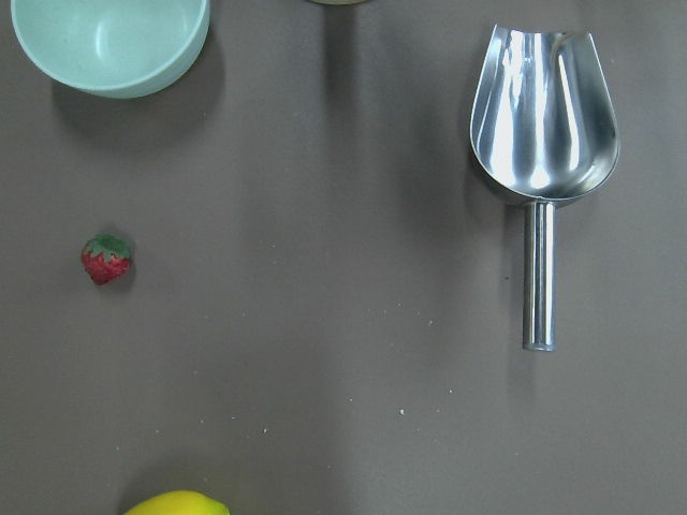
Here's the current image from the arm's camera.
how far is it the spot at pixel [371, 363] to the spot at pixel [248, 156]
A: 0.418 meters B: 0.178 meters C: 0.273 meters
B

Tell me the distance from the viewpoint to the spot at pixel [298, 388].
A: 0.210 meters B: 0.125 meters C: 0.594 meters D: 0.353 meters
D

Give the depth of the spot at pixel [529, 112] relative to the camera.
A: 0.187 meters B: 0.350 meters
B

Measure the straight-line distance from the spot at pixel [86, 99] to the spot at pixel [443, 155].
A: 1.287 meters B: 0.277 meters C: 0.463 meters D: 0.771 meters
B

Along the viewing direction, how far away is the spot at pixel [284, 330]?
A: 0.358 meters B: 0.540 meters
A

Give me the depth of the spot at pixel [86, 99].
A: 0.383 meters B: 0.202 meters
A

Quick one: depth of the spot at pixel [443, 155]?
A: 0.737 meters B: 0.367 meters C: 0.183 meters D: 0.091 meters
B

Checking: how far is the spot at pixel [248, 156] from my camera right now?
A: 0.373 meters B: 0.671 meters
A

